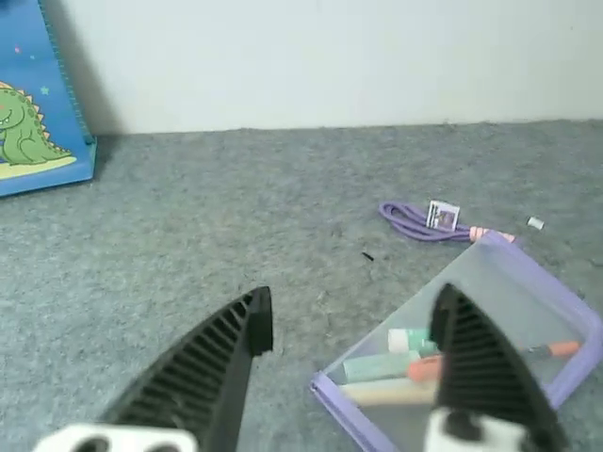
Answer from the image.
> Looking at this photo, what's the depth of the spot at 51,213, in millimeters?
450 millimeters
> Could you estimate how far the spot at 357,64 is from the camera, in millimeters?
540 millimeters
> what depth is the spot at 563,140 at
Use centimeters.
56.5 centimeters
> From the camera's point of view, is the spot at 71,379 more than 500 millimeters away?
no
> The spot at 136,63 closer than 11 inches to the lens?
no
